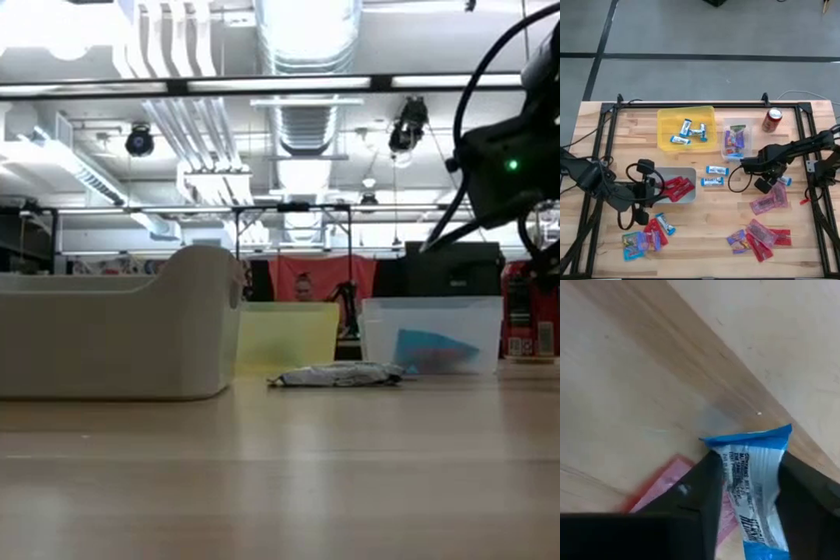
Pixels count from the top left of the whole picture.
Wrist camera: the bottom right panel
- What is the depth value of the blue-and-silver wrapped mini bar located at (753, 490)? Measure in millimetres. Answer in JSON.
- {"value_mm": 96}
